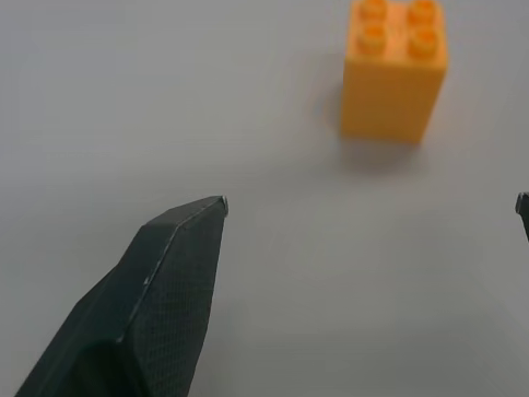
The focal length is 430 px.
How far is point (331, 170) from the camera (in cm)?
14.3
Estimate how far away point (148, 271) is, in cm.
6.3
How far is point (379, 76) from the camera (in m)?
0.137
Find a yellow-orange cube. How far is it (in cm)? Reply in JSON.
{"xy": [397, 65], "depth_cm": 13.4}
